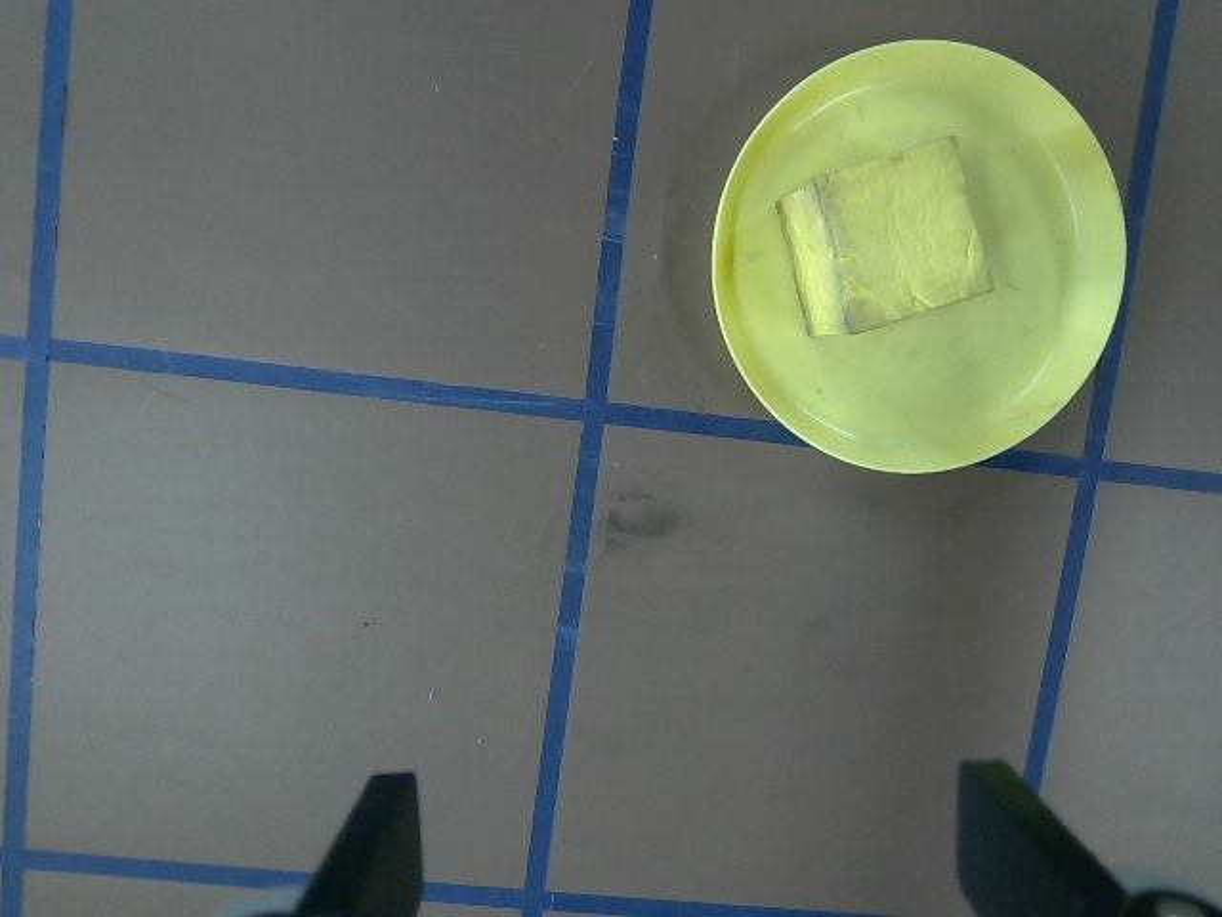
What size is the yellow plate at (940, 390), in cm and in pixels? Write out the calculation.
Actual size: about 18.4 cm
Opposite edges: (918, 41), (918, 470)
Size in the image = 470 - 41 = 429 px
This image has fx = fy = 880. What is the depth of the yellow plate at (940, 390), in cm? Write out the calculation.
Depth = focal length * actual size / size in the image = 880 * 18.4 / 429 = 37.7 cm
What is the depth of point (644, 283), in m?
0.39
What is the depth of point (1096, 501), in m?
0.42
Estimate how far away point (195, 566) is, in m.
0.40
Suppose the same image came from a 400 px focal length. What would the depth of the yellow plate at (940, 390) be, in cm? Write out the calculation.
Depth = focal length * actual size / size in the image = 400 * 18.4 / 429 = 17.2 cm
